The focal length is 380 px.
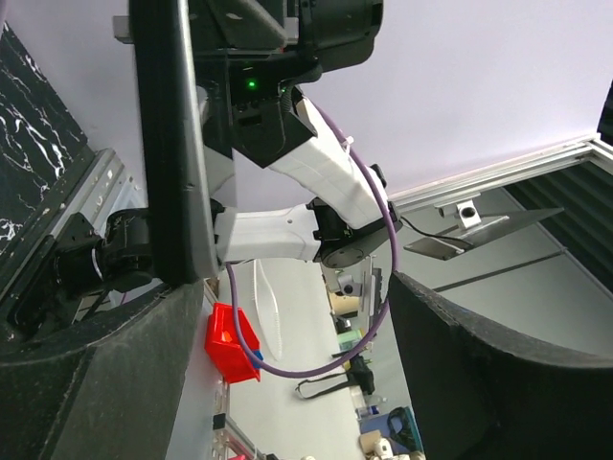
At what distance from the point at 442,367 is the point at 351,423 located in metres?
2.336

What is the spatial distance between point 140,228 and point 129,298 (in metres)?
0.218

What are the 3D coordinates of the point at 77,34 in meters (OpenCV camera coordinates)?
(-0.328, -0.294, 0.546)

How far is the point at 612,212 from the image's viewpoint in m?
2.336

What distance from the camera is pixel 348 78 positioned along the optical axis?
63.6 centimetres

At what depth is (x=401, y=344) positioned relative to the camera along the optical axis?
13.3 cm

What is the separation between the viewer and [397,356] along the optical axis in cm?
256.1

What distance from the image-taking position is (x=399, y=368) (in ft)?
8.209

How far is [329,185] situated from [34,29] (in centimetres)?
50.0

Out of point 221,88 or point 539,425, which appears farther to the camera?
point 221,88

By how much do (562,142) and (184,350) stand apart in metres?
0.902

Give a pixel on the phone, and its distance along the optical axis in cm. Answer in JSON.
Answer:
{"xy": [172, 144], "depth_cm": 9.7}

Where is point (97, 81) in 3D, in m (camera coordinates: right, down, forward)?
(-0.324, -0.242, 0.594)

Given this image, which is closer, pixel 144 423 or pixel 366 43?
pixel 144 423

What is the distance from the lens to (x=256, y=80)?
27.1 centimetres

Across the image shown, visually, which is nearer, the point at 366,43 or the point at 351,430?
the point at 366,43

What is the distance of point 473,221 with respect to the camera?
789mm

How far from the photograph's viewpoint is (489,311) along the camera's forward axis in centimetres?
267.3
